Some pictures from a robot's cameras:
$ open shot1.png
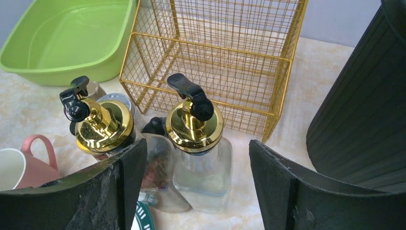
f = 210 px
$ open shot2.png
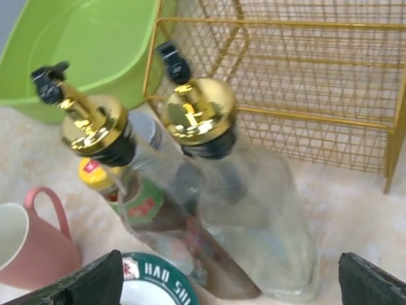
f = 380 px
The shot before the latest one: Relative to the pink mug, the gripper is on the right.
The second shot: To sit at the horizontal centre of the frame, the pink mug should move right.
